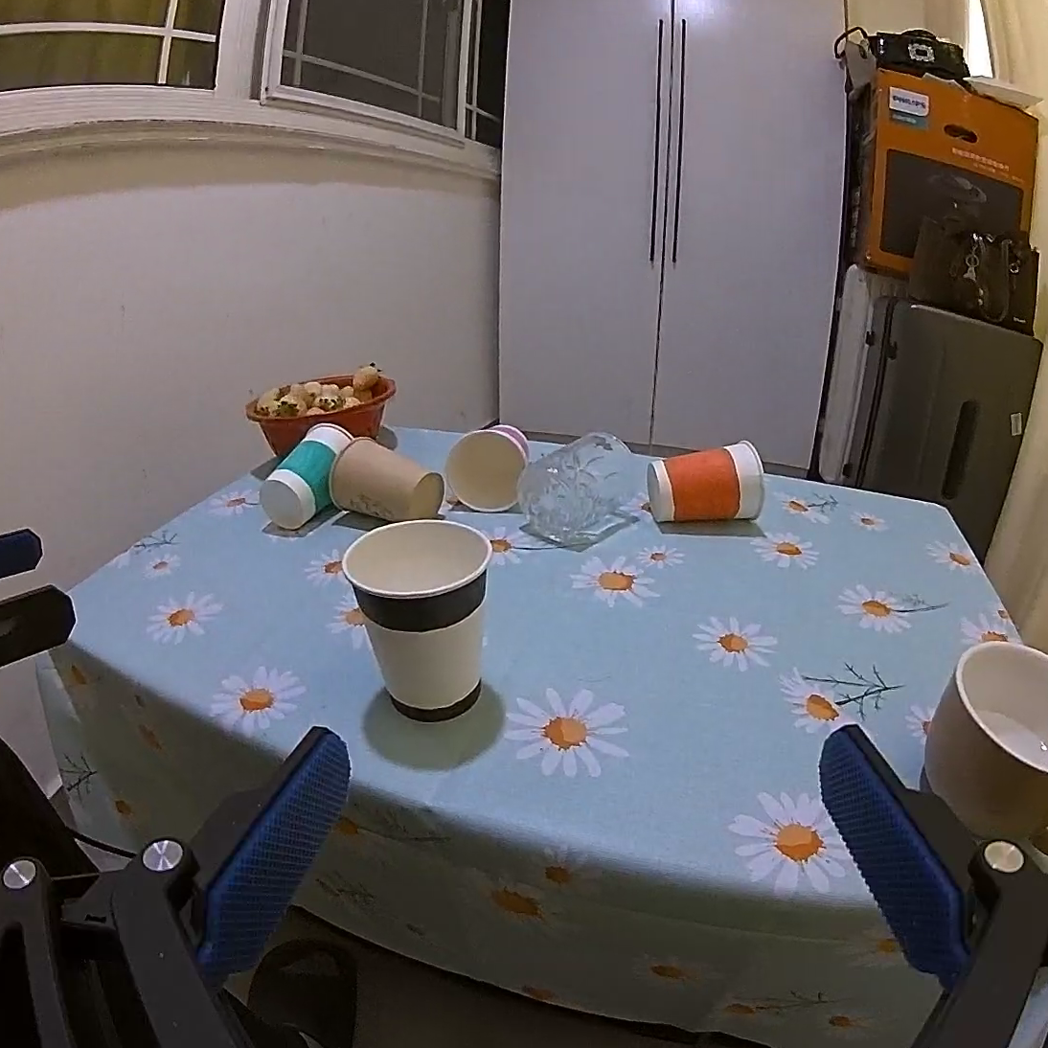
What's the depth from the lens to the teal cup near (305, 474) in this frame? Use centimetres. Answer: 47.7 cm
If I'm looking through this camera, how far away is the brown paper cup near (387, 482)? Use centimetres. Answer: 47.4 cm
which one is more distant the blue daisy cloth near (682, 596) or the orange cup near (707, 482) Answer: The orange cup
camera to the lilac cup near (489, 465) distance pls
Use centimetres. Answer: 51.2 cm
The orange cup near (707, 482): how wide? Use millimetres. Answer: 62 mm
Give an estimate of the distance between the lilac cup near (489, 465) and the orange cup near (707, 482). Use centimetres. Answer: 19.1 cm
